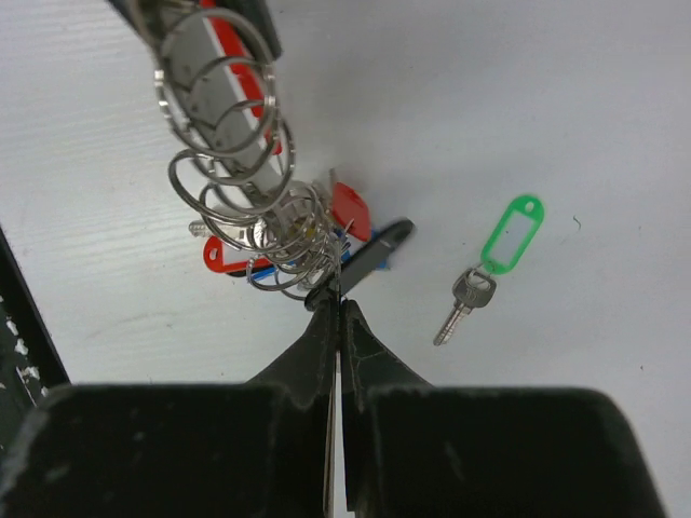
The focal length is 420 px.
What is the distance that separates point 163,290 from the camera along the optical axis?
0.750 ft

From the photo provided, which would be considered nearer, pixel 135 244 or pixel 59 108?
pixel 59 108

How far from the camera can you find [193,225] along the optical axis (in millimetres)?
216

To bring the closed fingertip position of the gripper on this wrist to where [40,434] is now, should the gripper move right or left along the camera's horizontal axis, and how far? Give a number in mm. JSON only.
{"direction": "left", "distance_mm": 21}

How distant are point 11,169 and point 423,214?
205 mm

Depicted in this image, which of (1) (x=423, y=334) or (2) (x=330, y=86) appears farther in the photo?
(1) (x=423, y=334)

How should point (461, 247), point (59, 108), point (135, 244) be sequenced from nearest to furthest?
point (59, 108), point (135, 244), point (461, 247)

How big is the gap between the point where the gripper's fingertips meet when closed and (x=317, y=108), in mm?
107

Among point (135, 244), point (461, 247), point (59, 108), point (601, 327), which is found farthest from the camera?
point (601, 327)

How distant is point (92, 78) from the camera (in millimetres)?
189

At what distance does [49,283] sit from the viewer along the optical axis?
22.0 cm

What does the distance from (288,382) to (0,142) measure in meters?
0.205

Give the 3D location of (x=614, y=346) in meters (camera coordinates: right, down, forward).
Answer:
(0.181, 0.058, 0.280)

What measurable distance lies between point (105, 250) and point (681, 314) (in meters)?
0.356

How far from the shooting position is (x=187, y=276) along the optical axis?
22.7cm

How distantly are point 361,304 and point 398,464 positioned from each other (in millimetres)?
216

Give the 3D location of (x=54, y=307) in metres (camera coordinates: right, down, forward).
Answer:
(-0.157, 0.025, 0.225)

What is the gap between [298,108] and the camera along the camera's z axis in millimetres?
204

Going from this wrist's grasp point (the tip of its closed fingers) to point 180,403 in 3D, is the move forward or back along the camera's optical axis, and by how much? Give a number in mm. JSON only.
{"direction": "back", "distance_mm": 116}

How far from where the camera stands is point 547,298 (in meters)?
0.259

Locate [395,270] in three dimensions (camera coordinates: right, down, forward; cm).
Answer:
(2.9, 0.6, 24.0)

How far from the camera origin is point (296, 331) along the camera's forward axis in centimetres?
24.7

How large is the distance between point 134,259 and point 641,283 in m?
0.302

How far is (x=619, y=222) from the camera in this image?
0.247 m

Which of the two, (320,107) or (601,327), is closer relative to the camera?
(320,107)

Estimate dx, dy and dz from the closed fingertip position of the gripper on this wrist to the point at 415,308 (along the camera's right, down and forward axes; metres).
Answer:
(0.043, 0.012, 0.101)

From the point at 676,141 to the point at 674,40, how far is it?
0.053m
